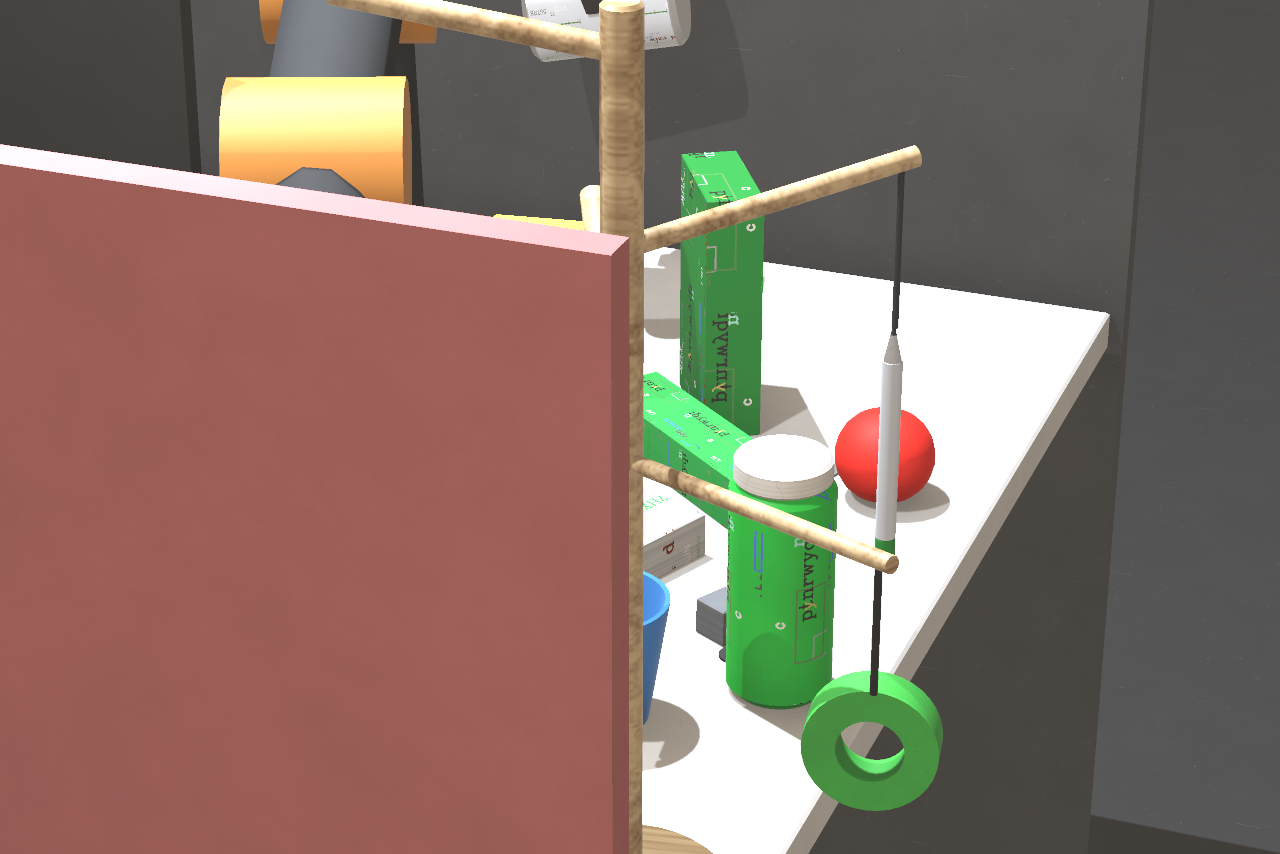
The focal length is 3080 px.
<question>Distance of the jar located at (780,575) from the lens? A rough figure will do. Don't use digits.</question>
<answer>One hundred seventy-two centimetres</answer>
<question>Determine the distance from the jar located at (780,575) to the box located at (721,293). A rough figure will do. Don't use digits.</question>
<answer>Thirty-six centimetres</answer>
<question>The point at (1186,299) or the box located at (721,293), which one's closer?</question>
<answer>The box located at (721,293)</answer>
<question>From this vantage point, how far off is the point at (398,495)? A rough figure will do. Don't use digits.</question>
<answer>One hundred twenty-nine centimetres</answer>
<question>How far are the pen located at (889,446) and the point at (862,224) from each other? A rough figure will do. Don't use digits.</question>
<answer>Eighty centimetres</answer>
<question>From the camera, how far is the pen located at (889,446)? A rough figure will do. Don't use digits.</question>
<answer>One hundred fifty-four centimetres</answer>
